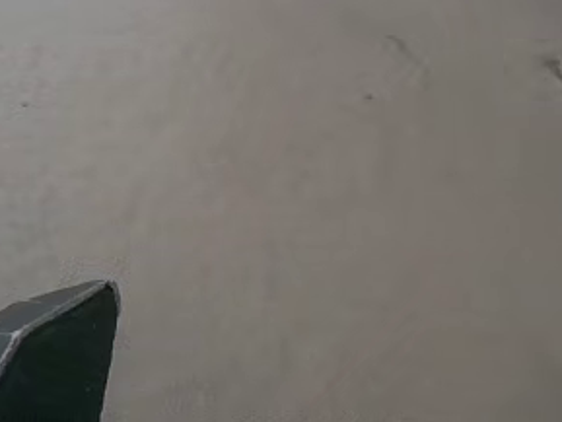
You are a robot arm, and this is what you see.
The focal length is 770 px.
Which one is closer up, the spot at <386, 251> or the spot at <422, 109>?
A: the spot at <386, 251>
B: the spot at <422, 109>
A
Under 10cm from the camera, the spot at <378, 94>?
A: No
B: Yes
A
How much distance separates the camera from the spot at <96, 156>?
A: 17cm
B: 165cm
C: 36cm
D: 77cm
A
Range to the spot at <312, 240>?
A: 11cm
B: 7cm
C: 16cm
C
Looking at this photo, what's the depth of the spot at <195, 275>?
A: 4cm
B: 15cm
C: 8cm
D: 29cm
B
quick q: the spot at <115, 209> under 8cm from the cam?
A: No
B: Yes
A
